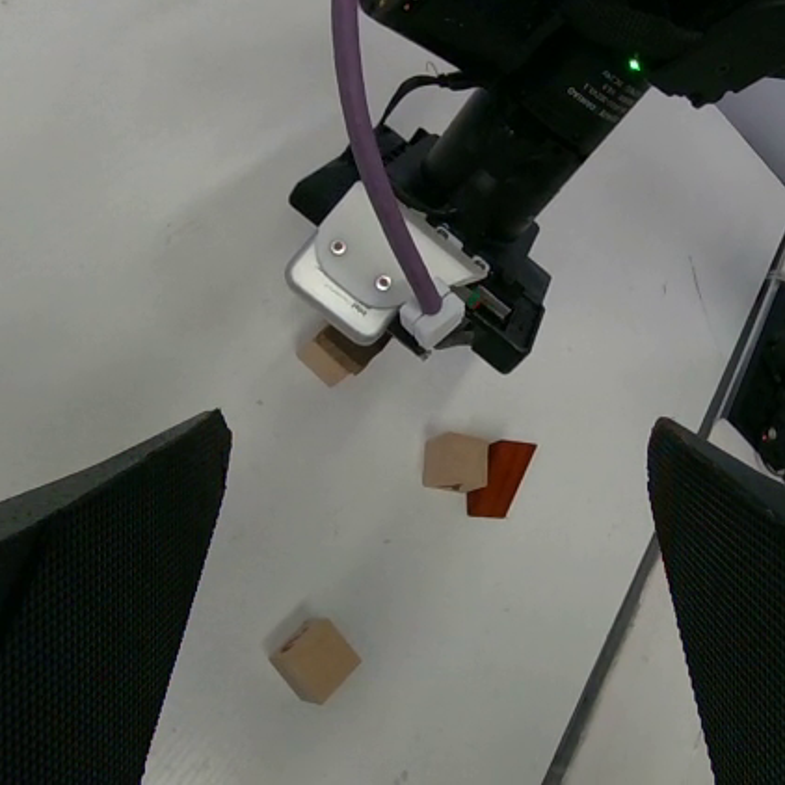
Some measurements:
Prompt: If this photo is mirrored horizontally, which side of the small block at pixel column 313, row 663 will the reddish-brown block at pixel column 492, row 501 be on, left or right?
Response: left

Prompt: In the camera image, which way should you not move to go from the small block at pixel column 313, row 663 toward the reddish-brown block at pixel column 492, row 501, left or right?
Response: left

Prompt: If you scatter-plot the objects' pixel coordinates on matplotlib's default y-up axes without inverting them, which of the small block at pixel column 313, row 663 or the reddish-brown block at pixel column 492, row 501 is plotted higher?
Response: the small block

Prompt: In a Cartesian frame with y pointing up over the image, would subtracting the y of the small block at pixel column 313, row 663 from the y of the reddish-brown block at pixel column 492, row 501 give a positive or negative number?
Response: positive

